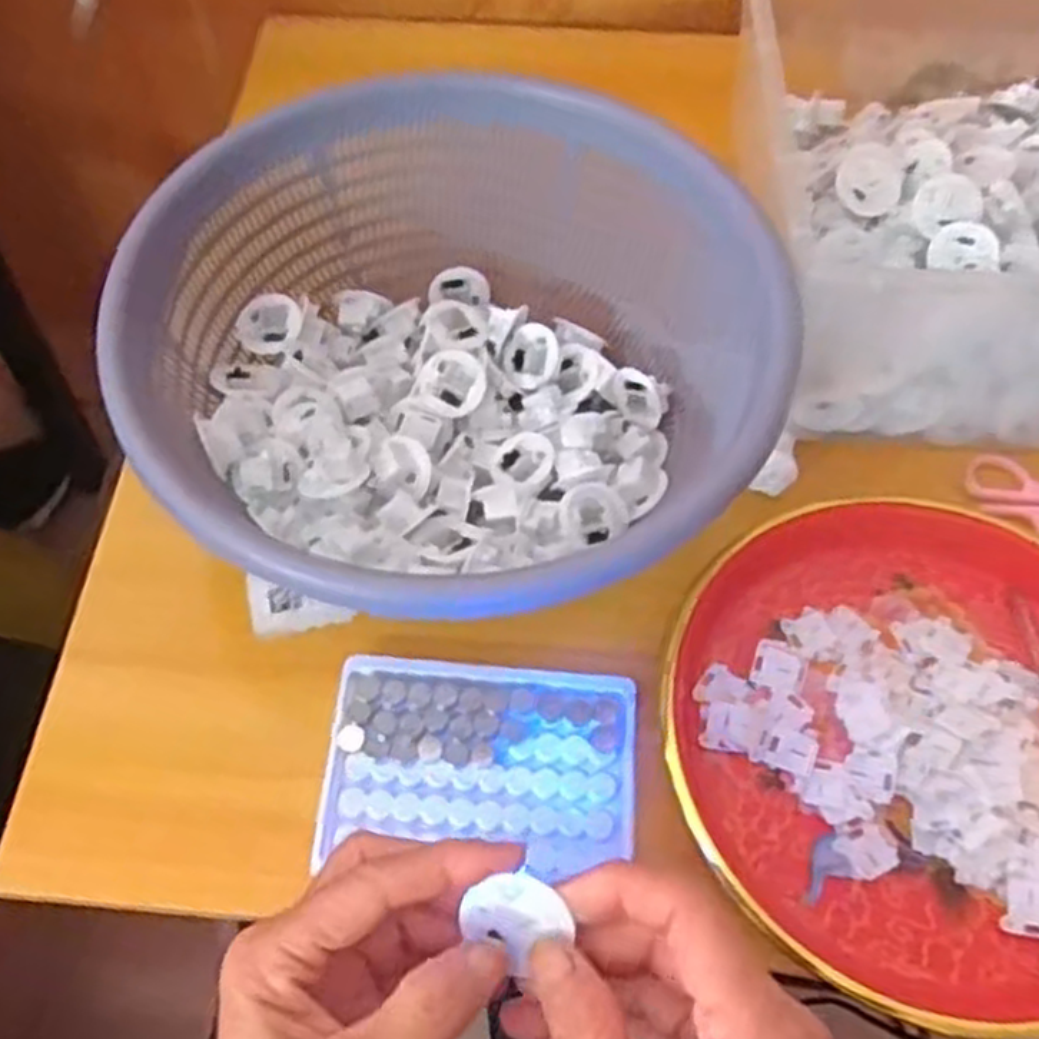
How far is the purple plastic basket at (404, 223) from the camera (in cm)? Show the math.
Endpoints: (96, 346), (802, 346)
Real size ≈ 33.0 cm
Size in pixels = 802 - 96 = 706 px
Focal length ≈ 1000 px
Depth = focal length · real size / size in pixels = 1000 · 33.0 / 706 = 46.7 cm
